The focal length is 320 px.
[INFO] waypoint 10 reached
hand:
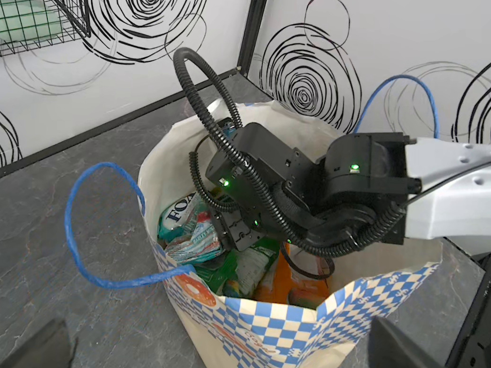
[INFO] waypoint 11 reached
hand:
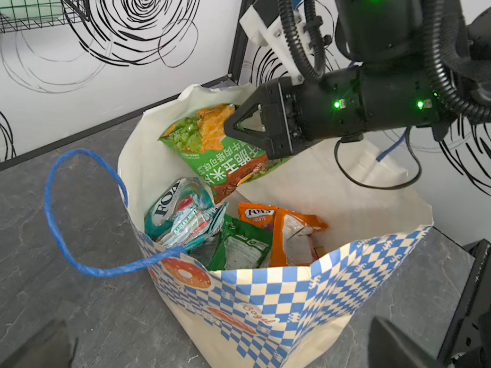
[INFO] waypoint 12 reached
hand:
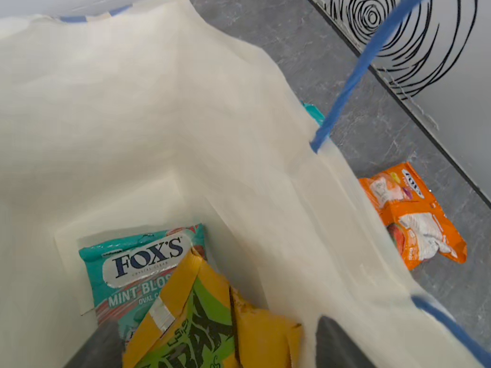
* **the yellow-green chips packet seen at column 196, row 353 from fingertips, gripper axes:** left: 2 centimetres / down: 19 centimetres / forward: 12 centimetres
